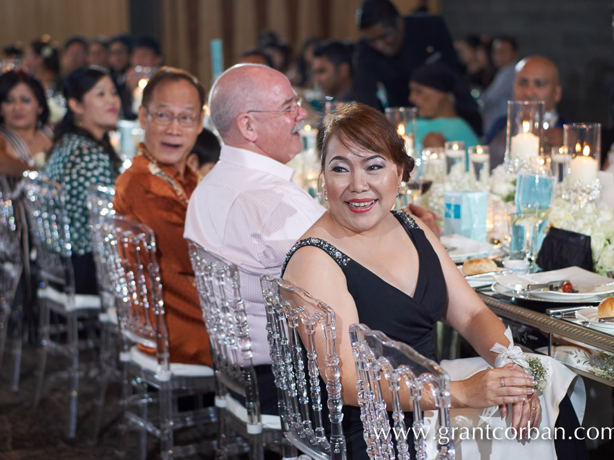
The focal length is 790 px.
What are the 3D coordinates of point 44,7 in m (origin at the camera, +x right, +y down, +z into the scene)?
(-5.06, -4.30, 15.16)

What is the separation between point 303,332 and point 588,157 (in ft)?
5.35

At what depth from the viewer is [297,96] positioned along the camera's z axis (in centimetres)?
266

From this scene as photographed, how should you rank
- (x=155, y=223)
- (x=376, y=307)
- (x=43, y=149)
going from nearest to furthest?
(x=376, y=307)
(x=155, y=223)
(x=43, y=149)

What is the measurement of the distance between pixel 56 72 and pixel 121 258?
751 cm

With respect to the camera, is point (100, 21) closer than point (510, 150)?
No

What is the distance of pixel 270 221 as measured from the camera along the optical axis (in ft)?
7.62

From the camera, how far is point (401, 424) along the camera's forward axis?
145 centimetres

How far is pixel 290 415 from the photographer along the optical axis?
1.93m

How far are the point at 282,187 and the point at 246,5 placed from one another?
11.3 meters

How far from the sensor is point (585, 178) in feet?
9.34

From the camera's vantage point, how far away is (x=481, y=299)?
2123 mm

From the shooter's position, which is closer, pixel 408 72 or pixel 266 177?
pixel 266 177

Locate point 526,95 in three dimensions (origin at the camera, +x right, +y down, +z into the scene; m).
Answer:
(1.26, -0.77, 4.52)

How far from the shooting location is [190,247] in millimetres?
2372

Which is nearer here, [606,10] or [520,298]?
[520,298]

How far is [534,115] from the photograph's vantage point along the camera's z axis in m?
3.22

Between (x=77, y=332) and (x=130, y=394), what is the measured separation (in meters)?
0.59

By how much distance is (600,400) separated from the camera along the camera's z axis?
2.99 m

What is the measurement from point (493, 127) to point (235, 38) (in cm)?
929

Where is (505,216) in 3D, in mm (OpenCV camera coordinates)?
(741, -49, 2935)

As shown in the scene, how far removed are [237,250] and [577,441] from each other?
3.57 ft

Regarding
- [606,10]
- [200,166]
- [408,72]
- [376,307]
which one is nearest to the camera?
[376,307]
